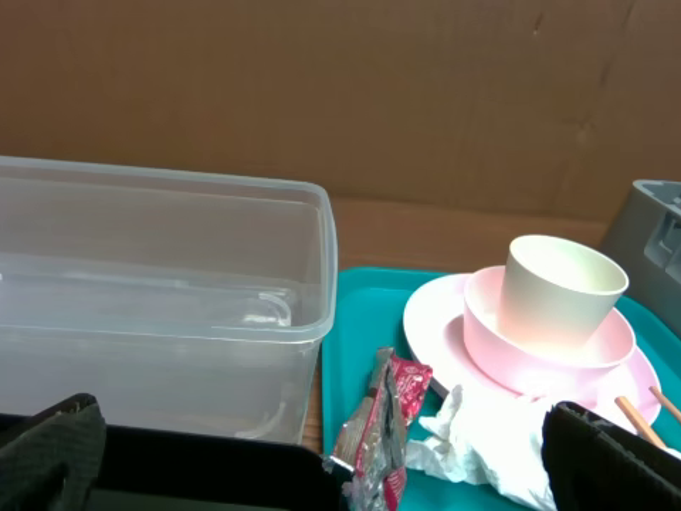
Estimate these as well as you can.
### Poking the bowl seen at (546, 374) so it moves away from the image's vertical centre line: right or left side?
left

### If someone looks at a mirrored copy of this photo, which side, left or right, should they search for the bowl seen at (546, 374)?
left

